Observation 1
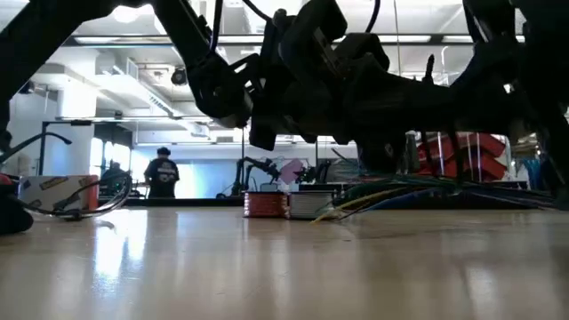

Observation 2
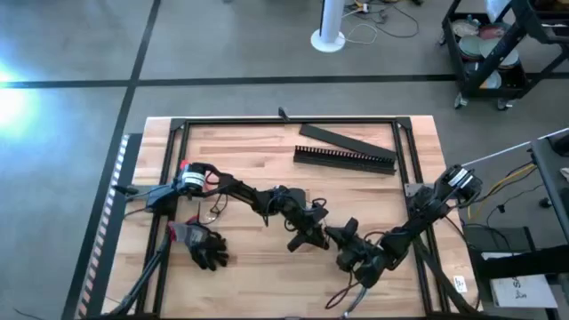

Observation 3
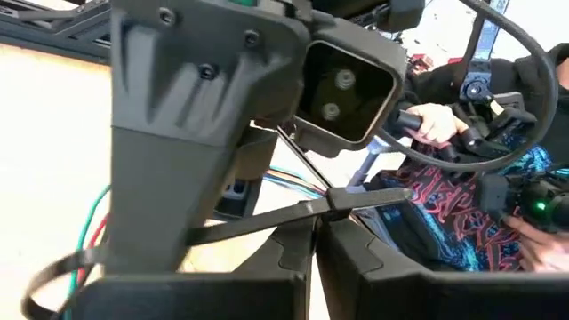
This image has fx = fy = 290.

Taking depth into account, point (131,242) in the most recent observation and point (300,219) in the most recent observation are 46 mm apart.
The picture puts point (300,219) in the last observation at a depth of 84 mm.
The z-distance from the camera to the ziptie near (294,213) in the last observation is 83 mm.
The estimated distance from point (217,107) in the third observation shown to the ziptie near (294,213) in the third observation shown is 43 mm.
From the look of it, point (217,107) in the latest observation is 96 mm from the camera.
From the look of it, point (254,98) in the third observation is 101 mm from the camera.
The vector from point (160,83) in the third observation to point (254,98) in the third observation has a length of 31 mm.
